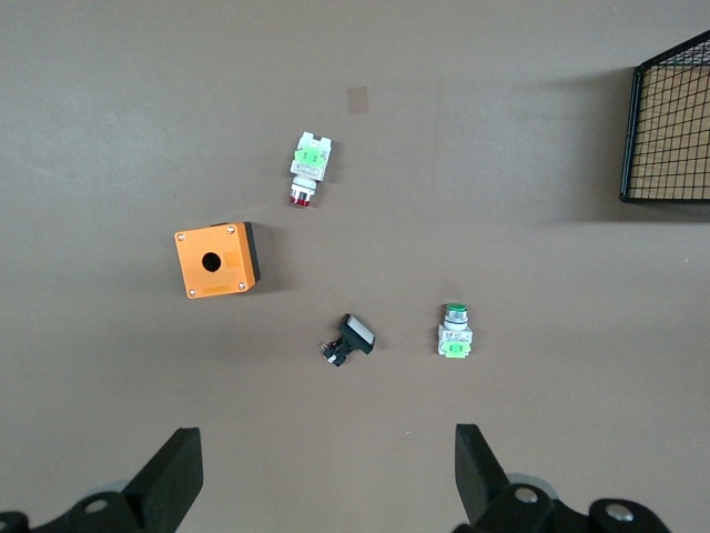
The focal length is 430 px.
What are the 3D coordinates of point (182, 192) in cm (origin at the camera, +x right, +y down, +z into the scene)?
(-21.8, -9.8, 53.2)

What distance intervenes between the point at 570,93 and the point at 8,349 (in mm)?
789

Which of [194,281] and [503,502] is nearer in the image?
[503,502]

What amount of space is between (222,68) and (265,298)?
282mm

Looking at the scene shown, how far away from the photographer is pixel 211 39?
0.499 meters

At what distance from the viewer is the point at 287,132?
51.7 cm

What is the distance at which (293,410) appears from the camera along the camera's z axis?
581 millimetres

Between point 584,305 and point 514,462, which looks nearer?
point 584,305

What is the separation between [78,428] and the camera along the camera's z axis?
59.1cm

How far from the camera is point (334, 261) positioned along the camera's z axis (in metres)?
0.544

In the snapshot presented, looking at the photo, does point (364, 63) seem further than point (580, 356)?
No

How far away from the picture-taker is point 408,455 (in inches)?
23.28

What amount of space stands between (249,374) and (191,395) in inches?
3.39

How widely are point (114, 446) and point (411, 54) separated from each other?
647 millimetres

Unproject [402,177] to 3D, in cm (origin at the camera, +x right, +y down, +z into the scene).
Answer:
(5.3, -11.5, 52.5)

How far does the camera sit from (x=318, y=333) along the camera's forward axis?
1.843 feet

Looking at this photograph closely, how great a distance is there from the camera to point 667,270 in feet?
1.770
